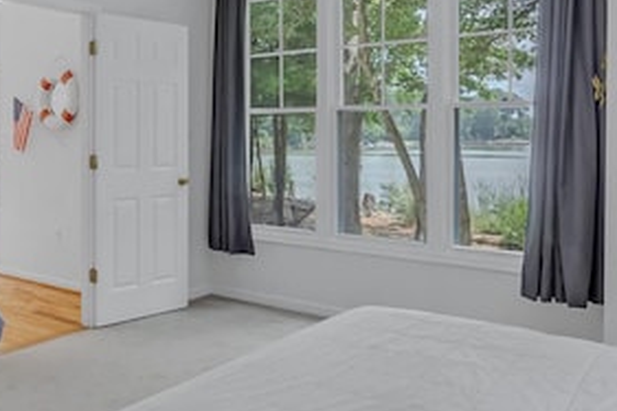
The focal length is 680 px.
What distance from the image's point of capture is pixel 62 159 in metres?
5.34

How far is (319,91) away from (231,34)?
2.67 ft

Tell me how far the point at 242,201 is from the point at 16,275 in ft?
7.47

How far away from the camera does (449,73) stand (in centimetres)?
433

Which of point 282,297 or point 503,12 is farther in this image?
point 282,297

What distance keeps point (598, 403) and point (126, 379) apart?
8.03 ft

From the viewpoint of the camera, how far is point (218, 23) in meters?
5.04

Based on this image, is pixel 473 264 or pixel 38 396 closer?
pixel 38 396

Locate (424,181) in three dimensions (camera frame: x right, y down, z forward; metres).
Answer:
(0.71, -0.16, 4.48)

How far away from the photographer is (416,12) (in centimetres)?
443

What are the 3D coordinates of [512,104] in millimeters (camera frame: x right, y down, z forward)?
(1163, -600, 4158)

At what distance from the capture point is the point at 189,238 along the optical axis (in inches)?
202

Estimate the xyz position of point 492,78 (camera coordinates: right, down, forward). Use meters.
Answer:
(1.07, -0.77, 4.22)

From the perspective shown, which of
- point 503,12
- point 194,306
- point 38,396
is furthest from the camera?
point 194,306

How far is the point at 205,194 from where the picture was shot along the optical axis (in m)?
5.22

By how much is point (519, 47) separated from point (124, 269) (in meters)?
2.80

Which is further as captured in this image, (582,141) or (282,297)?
(282,297)

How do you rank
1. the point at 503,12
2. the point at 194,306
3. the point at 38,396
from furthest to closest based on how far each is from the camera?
the point at 194,306
the point at 503,12
the point at 38,396

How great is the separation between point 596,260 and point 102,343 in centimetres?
277

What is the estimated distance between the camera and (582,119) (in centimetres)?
373

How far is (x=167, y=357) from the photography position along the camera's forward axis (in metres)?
3.85

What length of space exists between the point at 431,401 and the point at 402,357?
318mm

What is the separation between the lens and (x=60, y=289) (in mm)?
5410
